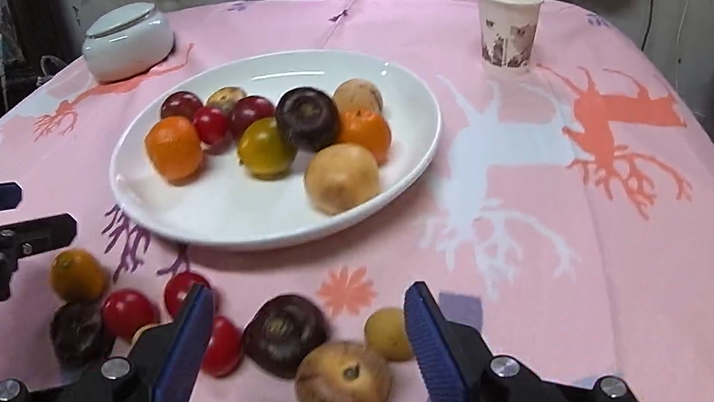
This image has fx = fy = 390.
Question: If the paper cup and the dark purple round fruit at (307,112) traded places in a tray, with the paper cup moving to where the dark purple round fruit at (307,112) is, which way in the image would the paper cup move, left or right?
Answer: Left

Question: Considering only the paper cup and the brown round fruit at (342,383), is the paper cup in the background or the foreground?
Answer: The background

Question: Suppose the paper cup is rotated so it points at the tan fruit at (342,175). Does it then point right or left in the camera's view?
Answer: Left

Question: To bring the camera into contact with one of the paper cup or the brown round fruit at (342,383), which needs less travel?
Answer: The brown round fruit

